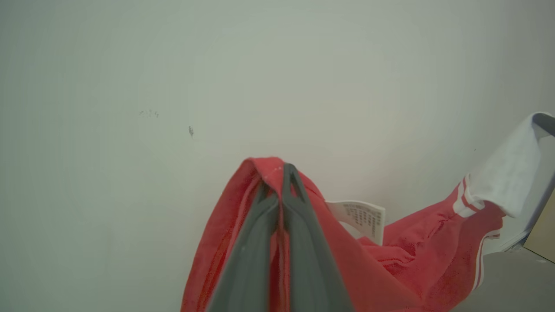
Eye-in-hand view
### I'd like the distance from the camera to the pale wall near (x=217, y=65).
8 in

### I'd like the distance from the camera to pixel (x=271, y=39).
9 in

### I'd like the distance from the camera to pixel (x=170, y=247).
9 in

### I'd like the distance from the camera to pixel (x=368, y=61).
15 in

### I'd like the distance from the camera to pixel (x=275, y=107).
9 in

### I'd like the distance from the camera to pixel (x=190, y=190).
9 in

